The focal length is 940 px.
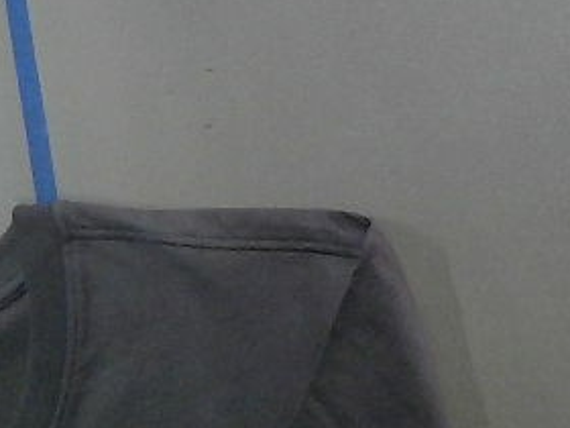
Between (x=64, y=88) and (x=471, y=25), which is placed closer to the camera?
(x=471, y=25)

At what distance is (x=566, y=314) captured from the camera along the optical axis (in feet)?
0.995

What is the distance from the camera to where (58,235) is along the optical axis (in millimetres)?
381

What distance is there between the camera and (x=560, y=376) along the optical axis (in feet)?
0.994

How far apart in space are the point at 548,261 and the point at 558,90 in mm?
57

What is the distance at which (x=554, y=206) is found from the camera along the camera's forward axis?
1.005 ft

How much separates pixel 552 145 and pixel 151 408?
17.5 centimetres

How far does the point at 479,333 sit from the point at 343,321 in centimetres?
4.8

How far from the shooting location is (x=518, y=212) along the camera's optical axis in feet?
1.021

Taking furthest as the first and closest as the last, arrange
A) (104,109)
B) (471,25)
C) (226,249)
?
(104,109)
(226,249)
(471,25)

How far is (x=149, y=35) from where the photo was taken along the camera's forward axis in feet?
1.216

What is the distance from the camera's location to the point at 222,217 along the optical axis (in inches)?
13.93

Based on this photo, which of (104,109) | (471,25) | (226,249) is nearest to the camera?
(471,25)

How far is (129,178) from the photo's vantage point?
14.59 inches

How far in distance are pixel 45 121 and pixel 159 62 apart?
0.056 metres

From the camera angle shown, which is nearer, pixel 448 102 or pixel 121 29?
pixel 448 102

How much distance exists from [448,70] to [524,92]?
28 millimetres

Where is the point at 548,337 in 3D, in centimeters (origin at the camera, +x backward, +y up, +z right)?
(-30.5, -4.0, 8.6)

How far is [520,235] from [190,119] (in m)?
0.133

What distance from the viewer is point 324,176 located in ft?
1.112

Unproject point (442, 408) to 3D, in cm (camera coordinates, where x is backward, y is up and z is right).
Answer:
(-31.5, -6.5, 5.3)

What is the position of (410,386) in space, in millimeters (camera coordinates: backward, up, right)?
(-319, -58, 42)

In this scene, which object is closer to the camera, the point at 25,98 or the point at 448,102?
the point at 448,102
